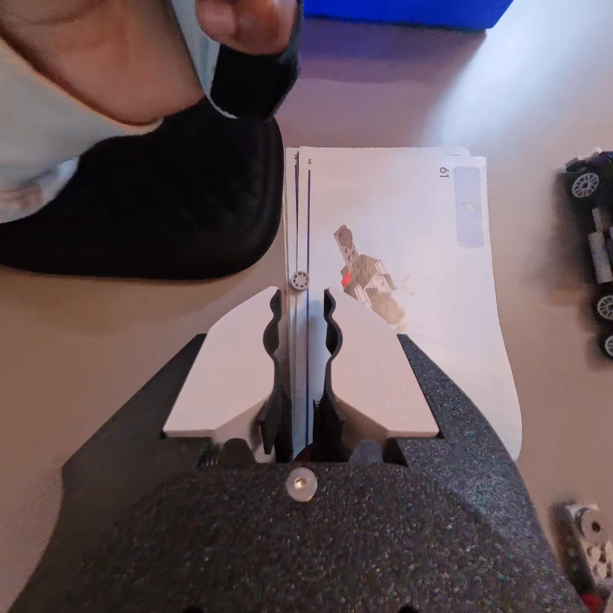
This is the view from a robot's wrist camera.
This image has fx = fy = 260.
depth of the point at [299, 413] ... 148 millimeters
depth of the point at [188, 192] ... 142 millimeters
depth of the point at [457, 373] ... 154 millimeters
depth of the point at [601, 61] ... 196 millimeters
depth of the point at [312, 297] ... 158 millimeters
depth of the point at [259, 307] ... 108 millimeters
